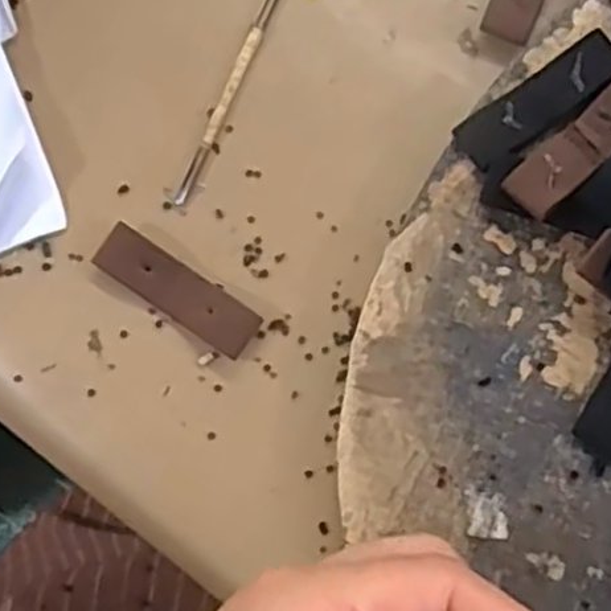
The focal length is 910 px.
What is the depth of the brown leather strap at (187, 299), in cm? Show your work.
Edge pixels: (105, 237), (250, 341)
True size: about 6.4 cm
Size in the image = sqrt((250 - 105)^2 + (341 - 237)^2) = 178 px
Depth = focal length * true size / size in the image = 910 * 6.4 / 178 = 32.7 cm
